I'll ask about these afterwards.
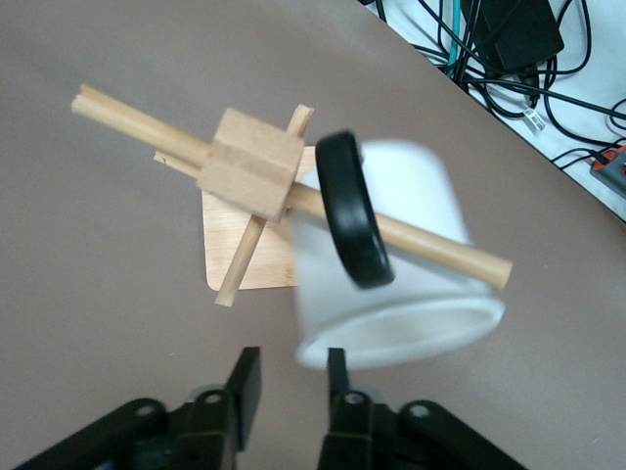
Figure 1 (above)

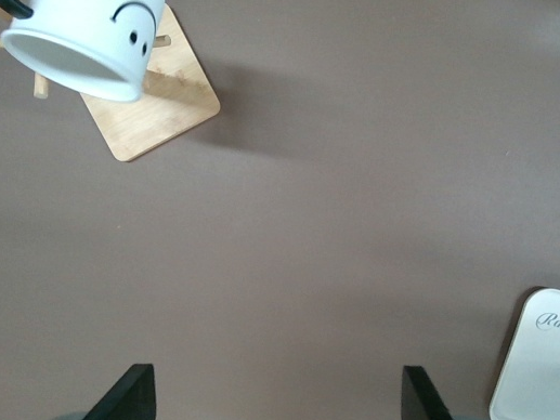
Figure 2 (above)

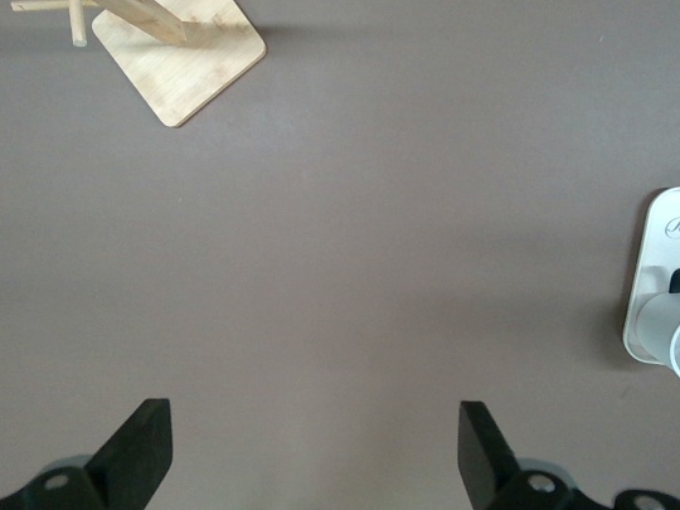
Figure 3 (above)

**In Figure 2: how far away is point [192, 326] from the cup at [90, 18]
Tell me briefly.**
roughly 42.9cm

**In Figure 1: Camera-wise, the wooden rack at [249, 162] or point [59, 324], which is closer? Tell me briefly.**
The wooden rack at [249, 162] is nearer the lens.

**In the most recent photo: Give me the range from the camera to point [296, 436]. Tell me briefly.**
Approximately 67.0cm.

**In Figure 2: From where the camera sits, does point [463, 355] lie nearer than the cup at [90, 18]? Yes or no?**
No

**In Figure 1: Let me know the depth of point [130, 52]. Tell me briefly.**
Close to 42.8cm.

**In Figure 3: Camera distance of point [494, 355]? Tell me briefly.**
Around 63.1cm.

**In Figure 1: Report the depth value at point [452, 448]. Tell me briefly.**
It's roughly 9.4cm from the lens.

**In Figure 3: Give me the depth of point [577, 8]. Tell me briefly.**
It's roughly 55.2cm from the lens.

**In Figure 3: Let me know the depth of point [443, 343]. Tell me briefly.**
Point [443, 343] sits about 63.3cm away.

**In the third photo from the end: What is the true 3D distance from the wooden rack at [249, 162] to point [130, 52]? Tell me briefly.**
Roughly 41.6cm.

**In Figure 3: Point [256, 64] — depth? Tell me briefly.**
59.0cm, roughly.

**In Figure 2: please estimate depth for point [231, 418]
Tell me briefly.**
It's 60.2cm away.

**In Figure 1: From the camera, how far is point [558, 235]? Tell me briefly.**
About 48.0cm from the camera.

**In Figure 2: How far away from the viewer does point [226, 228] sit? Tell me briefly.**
Around 58.8cm.

